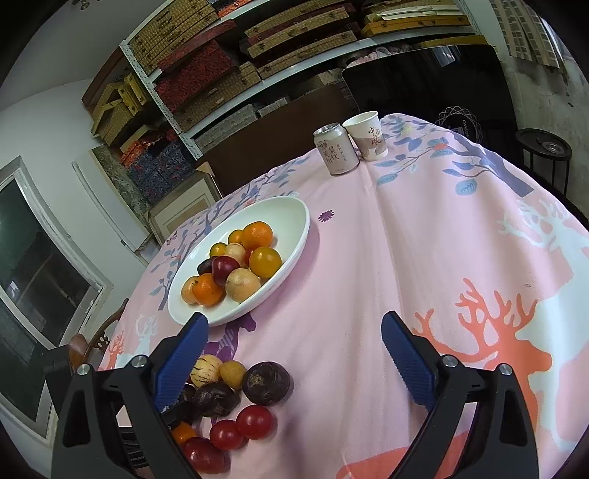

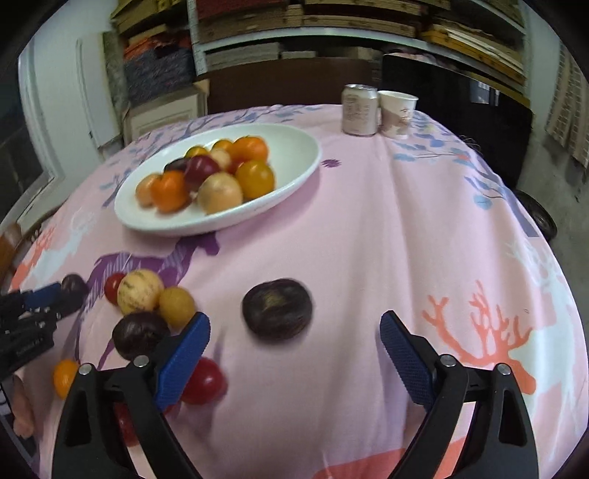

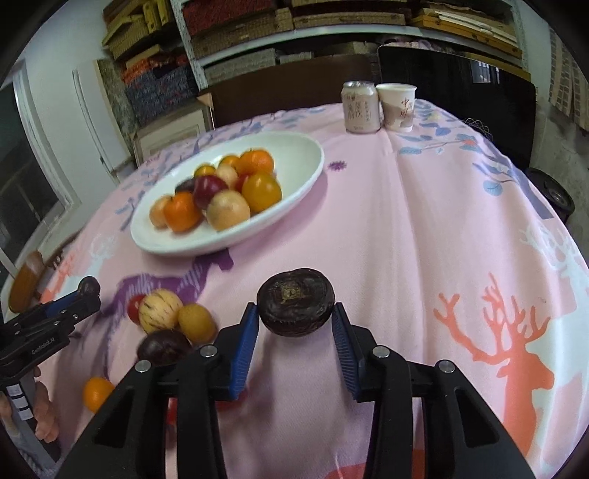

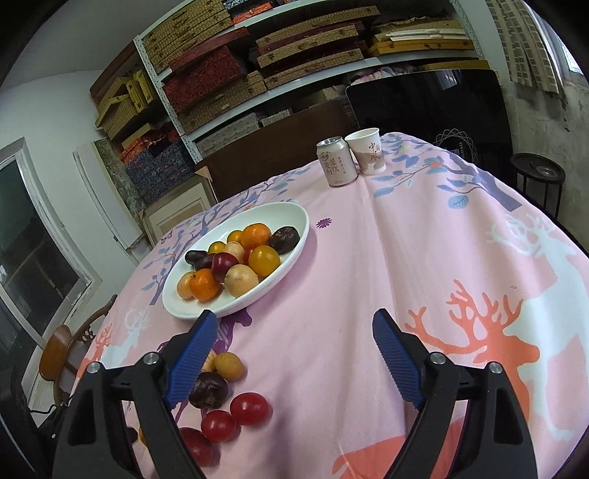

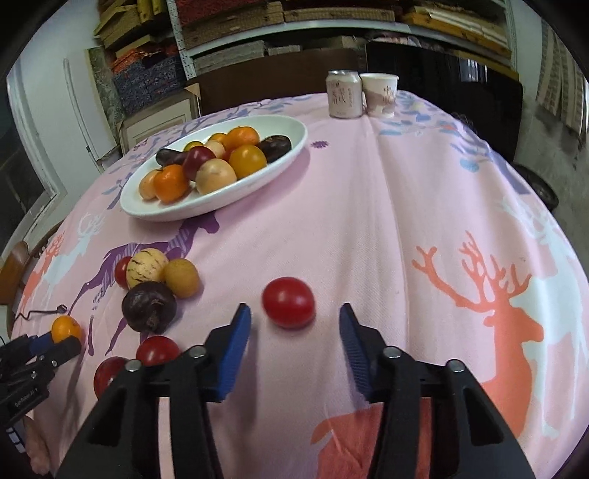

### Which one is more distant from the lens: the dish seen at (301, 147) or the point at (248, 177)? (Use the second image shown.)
The farther one is the dish seen at (301, 147).

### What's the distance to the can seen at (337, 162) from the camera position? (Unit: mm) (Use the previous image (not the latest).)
403 millimetres.

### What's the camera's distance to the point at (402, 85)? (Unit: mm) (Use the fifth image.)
Looks like 752 millimetres.

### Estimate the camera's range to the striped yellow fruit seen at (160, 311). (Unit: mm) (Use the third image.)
Around 138 millimetres.

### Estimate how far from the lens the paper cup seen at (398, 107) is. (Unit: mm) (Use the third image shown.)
Maybe 297 millimetres.

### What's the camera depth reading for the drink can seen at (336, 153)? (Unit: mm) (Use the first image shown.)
It's about 381 millimetres away.

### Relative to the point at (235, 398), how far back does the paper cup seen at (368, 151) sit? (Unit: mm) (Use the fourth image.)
About 238 millimetres.

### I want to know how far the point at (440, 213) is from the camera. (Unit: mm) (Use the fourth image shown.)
Depth: 230 millimetres.

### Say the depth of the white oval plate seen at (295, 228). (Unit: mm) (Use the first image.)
Its depth is about 316 millimetres.

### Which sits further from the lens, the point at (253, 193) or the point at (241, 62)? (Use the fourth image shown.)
The point at (241, 62).

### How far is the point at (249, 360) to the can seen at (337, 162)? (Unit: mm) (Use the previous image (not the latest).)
My estimate is 362 millimetres.

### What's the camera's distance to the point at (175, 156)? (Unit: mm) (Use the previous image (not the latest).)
I'd estimate 1230 millimetres.

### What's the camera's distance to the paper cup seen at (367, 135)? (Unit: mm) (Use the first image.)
About 355 millimetres.

